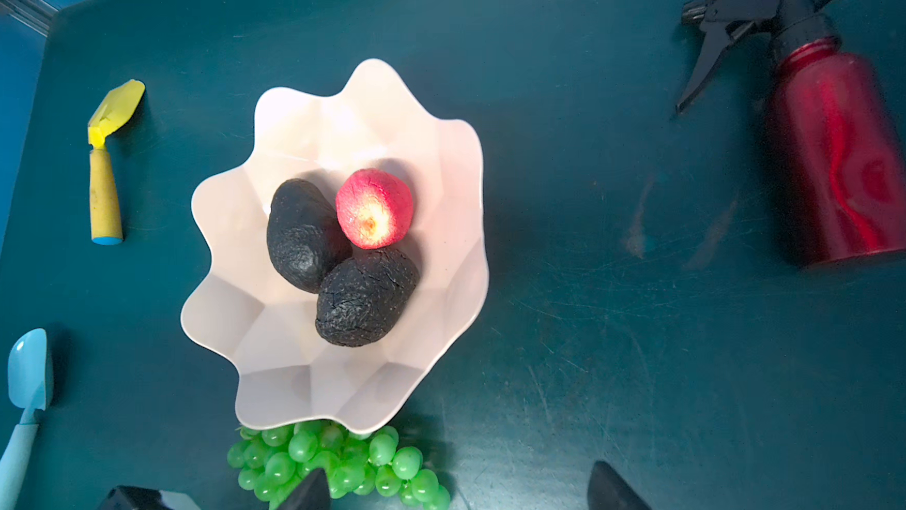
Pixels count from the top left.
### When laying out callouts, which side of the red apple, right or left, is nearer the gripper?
Right

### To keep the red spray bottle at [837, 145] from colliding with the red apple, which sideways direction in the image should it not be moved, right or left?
Left

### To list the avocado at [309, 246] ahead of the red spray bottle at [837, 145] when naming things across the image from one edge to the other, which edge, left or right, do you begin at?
Left

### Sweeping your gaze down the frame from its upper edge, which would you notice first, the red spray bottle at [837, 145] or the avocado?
The red spray bottle

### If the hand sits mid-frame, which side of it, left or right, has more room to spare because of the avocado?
Right

